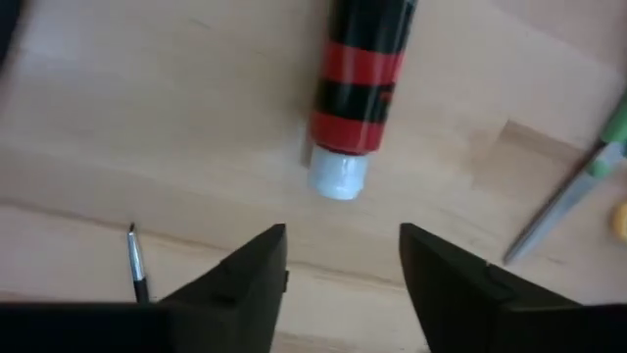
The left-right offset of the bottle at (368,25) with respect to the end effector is 1.0 cm to the right.
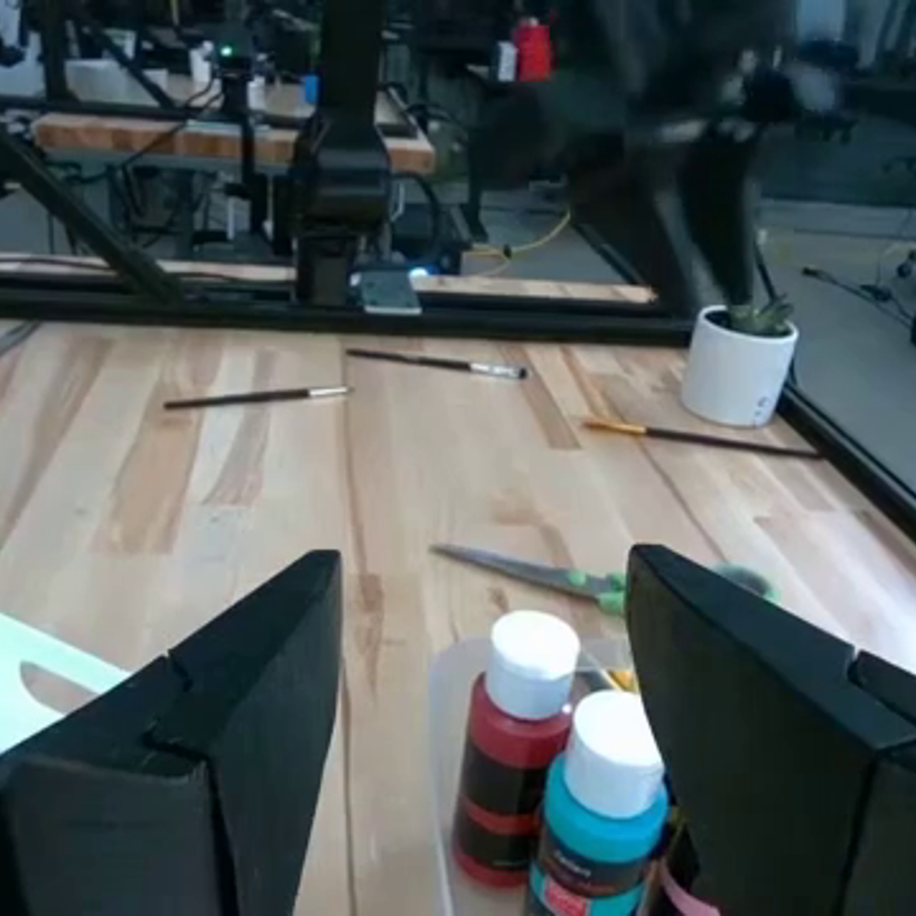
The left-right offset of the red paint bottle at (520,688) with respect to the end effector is 1.7 cm to the right.
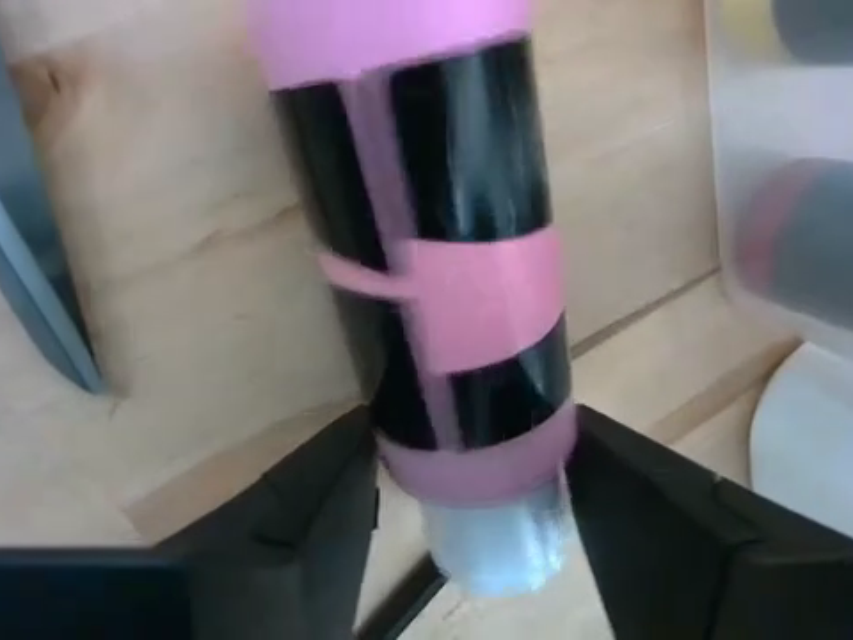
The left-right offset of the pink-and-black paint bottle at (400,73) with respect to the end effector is 1.2 cm to the left.
